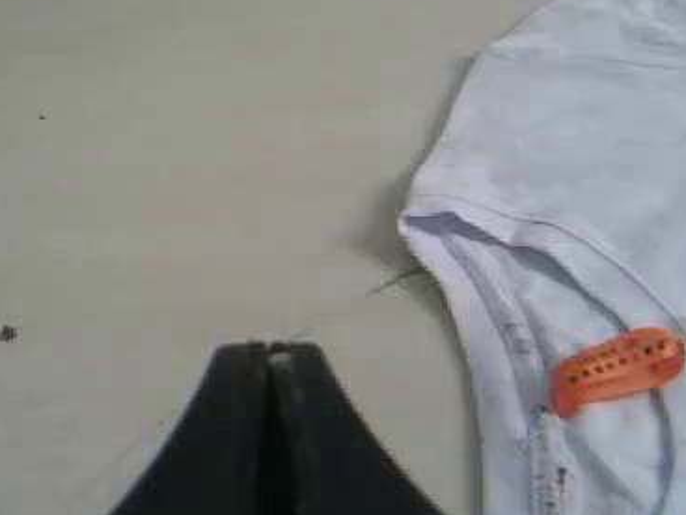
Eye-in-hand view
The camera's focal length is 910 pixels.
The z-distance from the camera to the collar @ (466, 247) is 40.1 cm.
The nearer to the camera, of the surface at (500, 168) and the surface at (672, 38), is the surface at (500, 168).
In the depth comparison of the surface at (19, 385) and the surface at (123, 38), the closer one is the surface at (19, 385).
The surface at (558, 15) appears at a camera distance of 54.9 cm.
